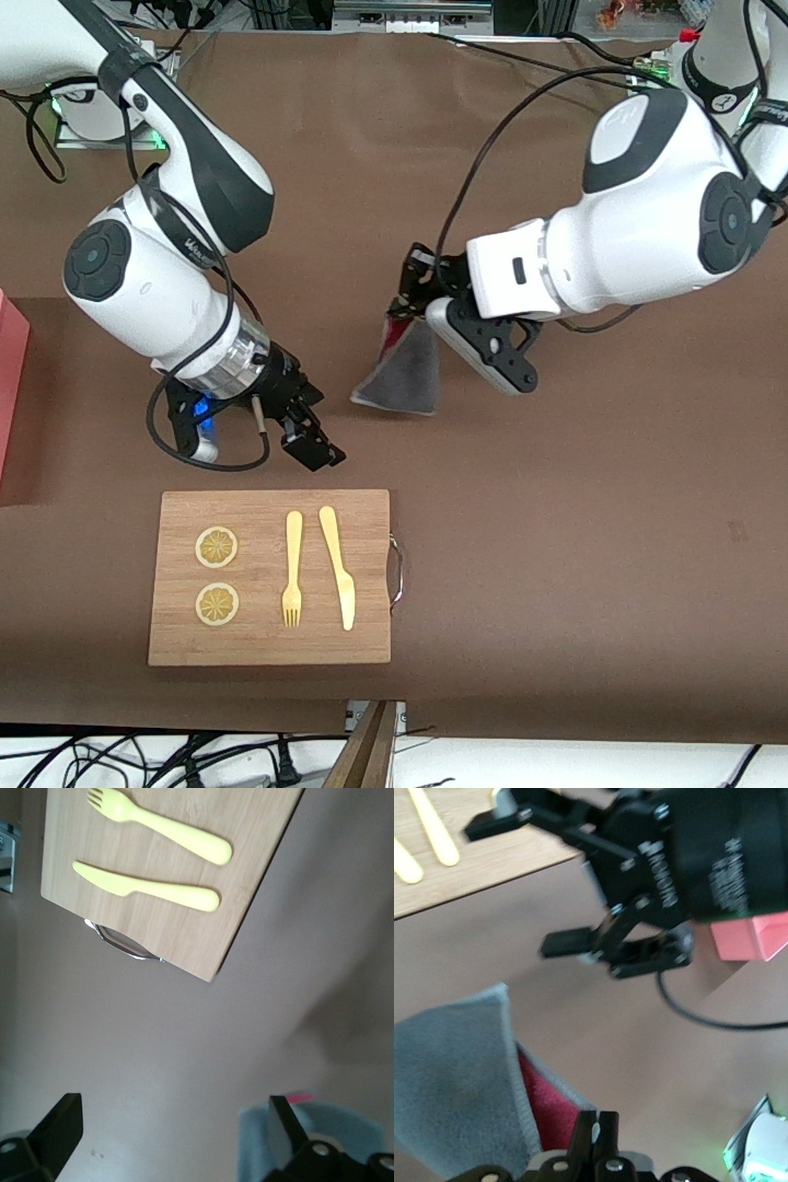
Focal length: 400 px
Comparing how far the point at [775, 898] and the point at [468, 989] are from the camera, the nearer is the point at [775, 898].
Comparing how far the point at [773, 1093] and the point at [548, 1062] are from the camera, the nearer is the point at [548, 1062].
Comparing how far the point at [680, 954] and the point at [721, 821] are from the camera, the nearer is the point at [721, 821].
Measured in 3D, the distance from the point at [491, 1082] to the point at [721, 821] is 19.0 centimetres.
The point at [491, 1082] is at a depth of 22.9 centimetres.
